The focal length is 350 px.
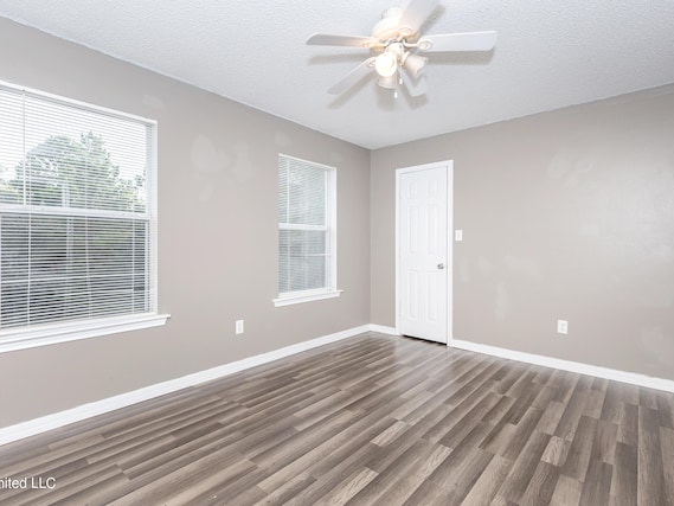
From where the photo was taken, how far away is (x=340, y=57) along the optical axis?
2.52 meters

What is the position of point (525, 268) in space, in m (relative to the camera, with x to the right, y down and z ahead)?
(1.95, 0.16, 3.65)

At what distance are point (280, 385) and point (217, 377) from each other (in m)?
0.61

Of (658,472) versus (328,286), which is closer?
(658,472)

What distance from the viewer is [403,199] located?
15.1 ft

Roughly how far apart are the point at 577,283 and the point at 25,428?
4.45 metres

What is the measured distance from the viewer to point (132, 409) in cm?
249

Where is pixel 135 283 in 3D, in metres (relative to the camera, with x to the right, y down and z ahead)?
(-1.56, 0.24, 2.68)

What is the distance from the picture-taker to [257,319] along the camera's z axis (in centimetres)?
346

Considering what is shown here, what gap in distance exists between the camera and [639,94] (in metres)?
3.06

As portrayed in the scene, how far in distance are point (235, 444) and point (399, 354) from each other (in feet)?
7.05

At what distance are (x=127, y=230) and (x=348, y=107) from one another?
7.36ft

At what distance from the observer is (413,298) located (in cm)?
450

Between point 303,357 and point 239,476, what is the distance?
6.27ft

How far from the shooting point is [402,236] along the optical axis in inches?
182

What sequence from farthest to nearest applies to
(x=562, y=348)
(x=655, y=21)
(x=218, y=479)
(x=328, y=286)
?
(x=328, y=286)
(x=562, y=348)
(x=655, y=21)
(x=218, y=479)

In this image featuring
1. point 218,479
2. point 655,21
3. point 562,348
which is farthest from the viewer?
point 562,348

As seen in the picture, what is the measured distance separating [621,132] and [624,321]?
168cm

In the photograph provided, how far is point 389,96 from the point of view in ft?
10.3

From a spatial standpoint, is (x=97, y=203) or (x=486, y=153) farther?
(x=486, y=153)

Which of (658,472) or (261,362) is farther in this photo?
(261,362)

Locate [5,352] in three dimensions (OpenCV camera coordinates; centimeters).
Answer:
(-199, 59, 206)

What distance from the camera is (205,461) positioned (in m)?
1.91
